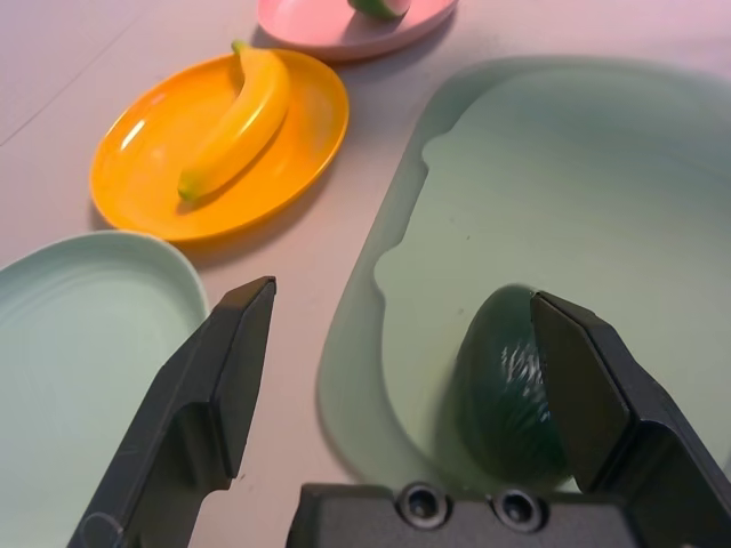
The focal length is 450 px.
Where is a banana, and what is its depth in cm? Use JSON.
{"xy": [247, 126], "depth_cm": 31.5}
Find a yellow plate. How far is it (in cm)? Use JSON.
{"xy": [143, 151], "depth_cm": 35.1}
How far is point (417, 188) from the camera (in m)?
0.286
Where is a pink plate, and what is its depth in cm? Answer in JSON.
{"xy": [326, 29], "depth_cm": 40.9}
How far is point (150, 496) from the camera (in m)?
0.066
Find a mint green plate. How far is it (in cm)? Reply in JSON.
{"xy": [97, 307], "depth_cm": 27.4}
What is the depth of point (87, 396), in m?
0.245
